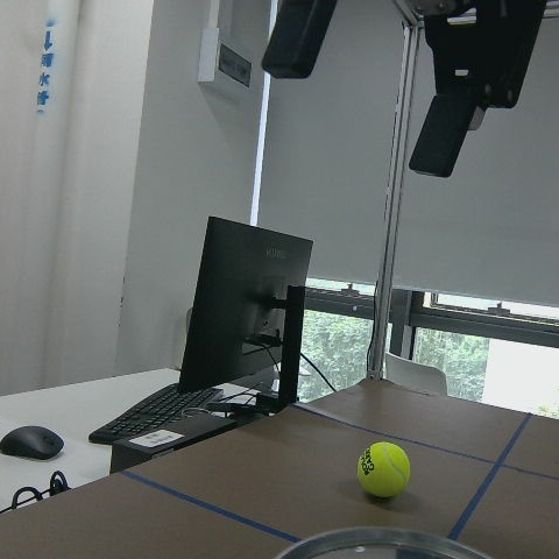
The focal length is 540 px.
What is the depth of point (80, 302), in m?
2.224
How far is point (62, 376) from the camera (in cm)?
225.8
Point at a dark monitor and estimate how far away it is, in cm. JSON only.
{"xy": [245, 328], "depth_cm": 110.3}
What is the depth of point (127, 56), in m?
2.148
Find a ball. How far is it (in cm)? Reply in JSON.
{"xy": [382, 462], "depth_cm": 67.7}
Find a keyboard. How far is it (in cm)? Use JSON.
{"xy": [157, 410], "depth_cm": 119.8}
